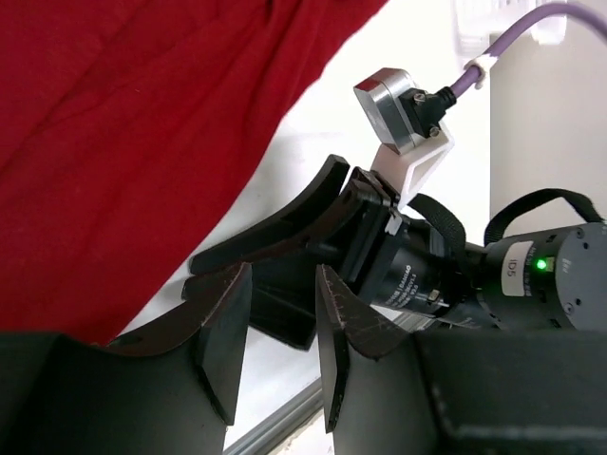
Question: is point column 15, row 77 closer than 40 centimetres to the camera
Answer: Yes

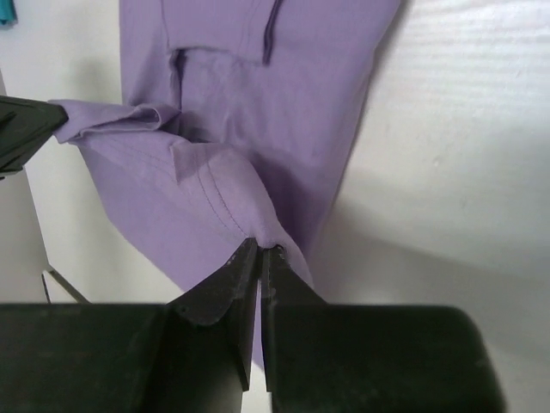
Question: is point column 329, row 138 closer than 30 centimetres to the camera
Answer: Yes

